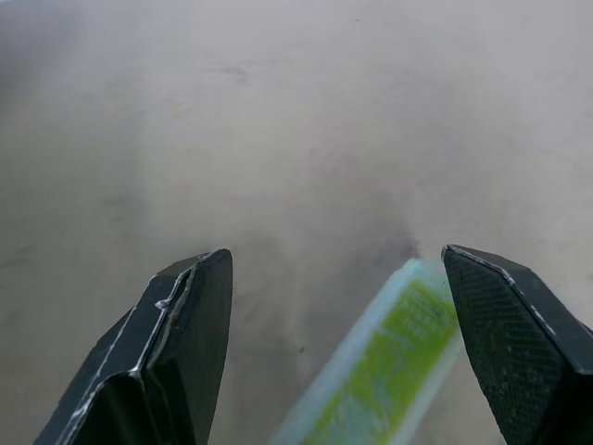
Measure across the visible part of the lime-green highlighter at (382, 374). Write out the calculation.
True size ≈ 2.6 cm
Opposite edges: (341, 344), (427, 408)
Size in pixels = sqrt((427 - 341)^2 + (408 - 344)^2) = 107 px
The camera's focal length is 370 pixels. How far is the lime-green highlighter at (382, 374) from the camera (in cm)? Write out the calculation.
Distance = focal length * true size / size in pixels = 370 * 2.6 / 107 = 9.0 cm
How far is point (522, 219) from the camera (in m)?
0.115
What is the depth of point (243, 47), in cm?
12.4
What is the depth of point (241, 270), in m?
0.103
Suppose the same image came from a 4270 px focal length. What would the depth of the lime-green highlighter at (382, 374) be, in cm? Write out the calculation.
Distance = focal length * true size / size in pixels = 4270 * 2.6 / 107 = 103.8 cm
